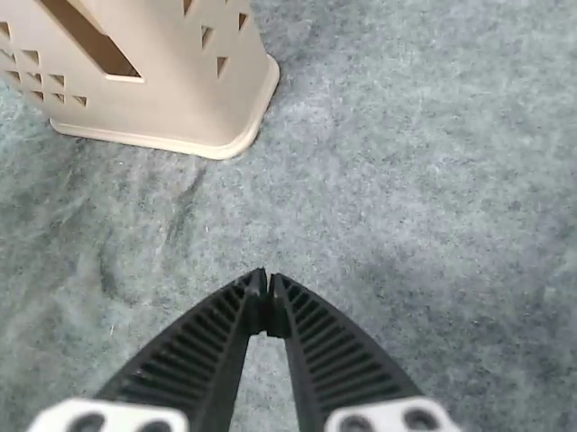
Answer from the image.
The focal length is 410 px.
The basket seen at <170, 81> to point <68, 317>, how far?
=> 0.123m
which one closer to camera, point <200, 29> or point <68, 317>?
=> point <200, 29>
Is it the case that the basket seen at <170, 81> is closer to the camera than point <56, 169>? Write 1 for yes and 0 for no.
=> 1
